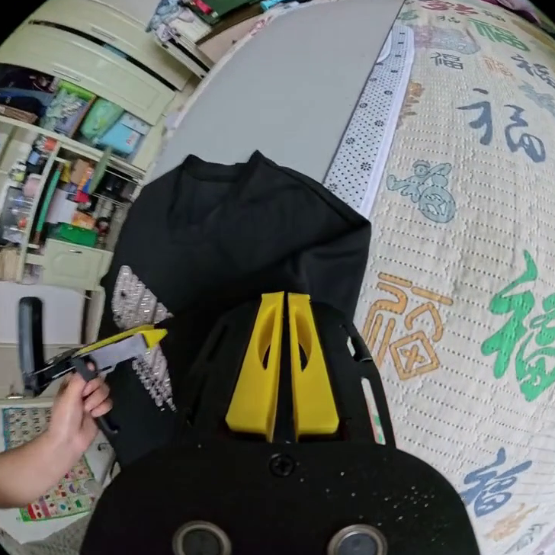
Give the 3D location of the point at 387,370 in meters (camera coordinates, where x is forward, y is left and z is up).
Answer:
(0.147, -0.089, -0.073)

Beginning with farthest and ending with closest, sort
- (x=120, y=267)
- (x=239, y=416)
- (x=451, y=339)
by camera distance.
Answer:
(x=120, y=267)
(x=451, y=339)
(x=239, y=416)

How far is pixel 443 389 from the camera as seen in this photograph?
0.120m

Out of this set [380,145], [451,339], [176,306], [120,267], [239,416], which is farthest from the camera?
[120,267]

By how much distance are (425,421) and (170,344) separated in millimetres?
296

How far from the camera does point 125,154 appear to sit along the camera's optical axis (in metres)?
1.508

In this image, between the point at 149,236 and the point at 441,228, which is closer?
the point at 441,228

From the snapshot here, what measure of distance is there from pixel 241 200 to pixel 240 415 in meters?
0.224

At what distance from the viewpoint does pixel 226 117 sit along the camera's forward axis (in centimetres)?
32.2

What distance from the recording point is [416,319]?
14.4 centimetres

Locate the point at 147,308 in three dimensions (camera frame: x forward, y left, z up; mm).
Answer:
(310, 212, -45)

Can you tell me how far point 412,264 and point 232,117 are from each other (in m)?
0.363

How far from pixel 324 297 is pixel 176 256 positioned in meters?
0.226

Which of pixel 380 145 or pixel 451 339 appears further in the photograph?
pixel 380 145

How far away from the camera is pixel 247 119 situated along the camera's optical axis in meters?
0.290

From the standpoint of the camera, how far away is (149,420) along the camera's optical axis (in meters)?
0.275

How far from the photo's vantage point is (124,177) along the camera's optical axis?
58.02 inches

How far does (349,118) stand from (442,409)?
0.991 ft

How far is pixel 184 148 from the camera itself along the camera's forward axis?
1.197ft

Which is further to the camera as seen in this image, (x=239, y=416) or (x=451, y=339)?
(x=451, y=339)

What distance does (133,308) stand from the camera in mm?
335

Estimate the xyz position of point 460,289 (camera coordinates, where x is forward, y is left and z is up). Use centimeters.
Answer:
(13.0, -14.2, -0.5)

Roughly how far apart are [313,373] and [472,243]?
16.9cm
